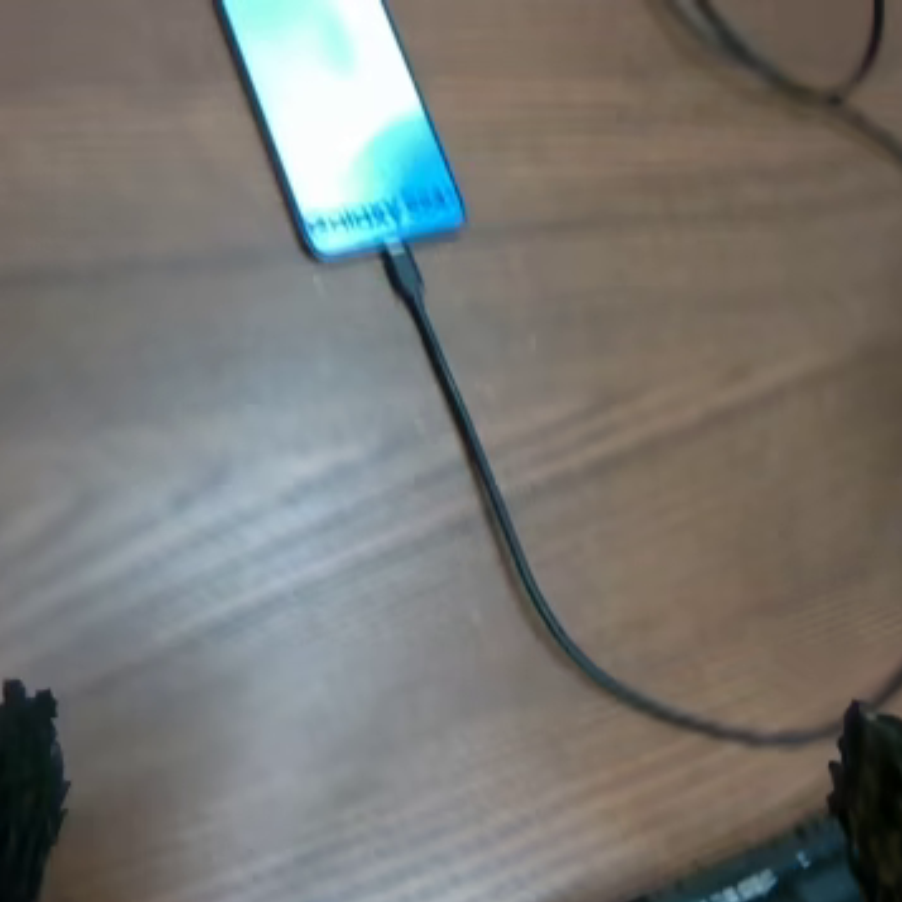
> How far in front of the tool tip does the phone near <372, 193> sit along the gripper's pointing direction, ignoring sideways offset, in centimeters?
29.8
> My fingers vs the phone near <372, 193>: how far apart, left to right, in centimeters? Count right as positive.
-3.6
